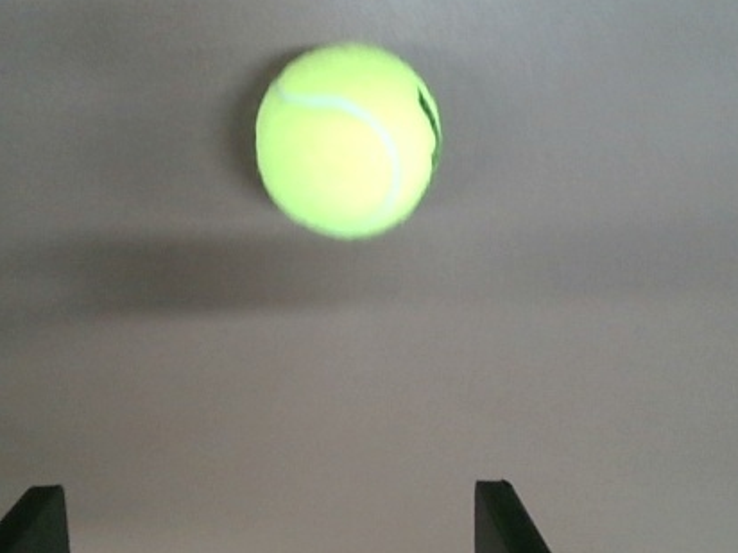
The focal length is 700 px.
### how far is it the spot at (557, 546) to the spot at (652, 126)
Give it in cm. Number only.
22.0

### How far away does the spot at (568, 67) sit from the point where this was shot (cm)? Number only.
28.2

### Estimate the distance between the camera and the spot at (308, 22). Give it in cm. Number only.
26.2

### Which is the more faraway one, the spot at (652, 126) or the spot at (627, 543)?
spot at (627, 543)

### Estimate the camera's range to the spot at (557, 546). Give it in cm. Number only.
37.5

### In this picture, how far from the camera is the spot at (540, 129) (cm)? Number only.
29.0

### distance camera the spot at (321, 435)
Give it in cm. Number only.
33.2

